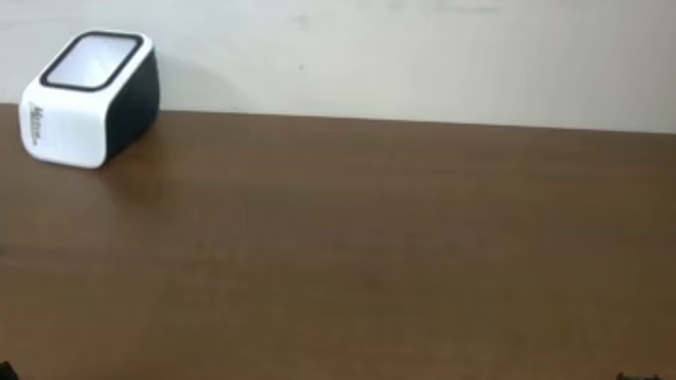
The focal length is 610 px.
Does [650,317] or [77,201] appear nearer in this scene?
[650,317]

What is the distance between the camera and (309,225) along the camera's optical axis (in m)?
0.454

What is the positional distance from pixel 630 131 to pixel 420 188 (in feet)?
0.838

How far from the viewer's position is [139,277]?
394 millimetres

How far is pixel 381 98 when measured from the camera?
2.046ft

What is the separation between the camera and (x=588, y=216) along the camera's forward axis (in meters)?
0.477

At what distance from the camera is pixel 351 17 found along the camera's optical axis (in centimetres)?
58.5

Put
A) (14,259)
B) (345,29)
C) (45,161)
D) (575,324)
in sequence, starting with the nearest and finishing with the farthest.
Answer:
(575,324)
(14,259)
(45,161)
(345,29)

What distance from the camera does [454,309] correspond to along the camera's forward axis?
0.376 m

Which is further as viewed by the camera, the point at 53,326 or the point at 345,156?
the point at 345,156

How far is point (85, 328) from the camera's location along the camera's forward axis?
35.0cm

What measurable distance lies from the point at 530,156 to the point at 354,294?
264 millimetres

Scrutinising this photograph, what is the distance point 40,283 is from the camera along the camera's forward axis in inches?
15.16

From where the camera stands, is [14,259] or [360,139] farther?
[360,139]

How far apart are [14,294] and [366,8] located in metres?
0.392

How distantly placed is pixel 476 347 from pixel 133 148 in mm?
365

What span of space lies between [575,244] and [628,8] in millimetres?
255

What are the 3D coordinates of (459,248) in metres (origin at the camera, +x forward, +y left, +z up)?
(0.436, -0.085, -0.041)

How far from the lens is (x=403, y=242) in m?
0.438

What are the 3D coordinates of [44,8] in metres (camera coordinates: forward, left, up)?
(0.600, 0.300, 0.185)

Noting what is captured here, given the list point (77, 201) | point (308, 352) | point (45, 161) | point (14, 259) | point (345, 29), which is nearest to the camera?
point (308, 352)

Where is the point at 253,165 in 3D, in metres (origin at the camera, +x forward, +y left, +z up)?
(0.535, 0.075, 0.022)

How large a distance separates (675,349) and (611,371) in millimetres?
46
